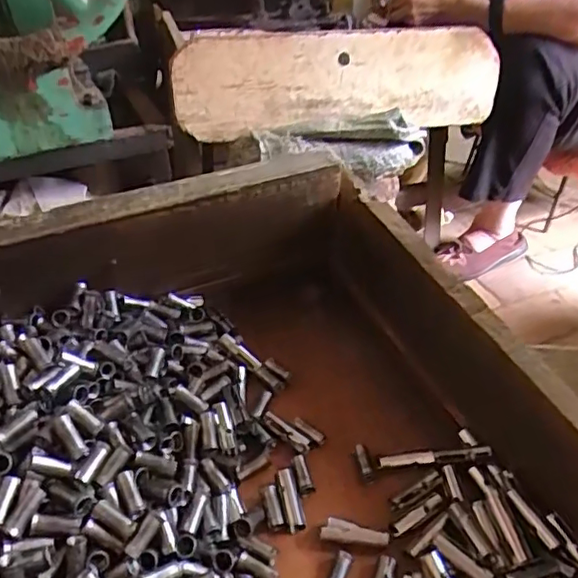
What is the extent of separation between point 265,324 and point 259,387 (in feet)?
0.316

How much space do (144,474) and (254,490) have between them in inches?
2.92

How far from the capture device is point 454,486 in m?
0.382

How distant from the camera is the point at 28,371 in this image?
1.206 ft

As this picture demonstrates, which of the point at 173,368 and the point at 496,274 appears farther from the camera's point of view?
the point at 496,274

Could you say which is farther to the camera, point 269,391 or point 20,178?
point 20,178

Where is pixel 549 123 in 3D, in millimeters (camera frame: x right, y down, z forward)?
(496, -315, 1138)

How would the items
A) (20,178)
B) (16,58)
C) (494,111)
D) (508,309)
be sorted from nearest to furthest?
1. (16,58)
2. (20,178)
3. (494,111)
4. (508,309)

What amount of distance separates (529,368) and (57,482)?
0.274 metres

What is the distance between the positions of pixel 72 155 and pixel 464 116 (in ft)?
2.220

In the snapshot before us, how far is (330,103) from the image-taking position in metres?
1.008

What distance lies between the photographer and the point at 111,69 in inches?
41.91

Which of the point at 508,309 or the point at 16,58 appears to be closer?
the point at 16,58

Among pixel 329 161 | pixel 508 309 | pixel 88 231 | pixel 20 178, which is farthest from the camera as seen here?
pixel 508 309

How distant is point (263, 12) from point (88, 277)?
1323 millimetres

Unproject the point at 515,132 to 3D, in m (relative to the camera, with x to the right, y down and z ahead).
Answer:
(0.436, -0.301, 1.151)

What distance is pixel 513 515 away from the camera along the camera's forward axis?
0.349m

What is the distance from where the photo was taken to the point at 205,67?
3.084ft

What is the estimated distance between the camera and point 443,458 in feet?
1.276

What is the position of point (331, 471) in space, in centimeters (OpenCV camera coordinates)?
(2.8, 12.0, 39.4)

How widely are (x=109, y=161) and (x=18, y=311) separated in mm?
561

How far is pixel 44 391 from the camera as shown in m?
0.348

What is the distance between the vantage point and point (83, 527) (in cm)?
31.4
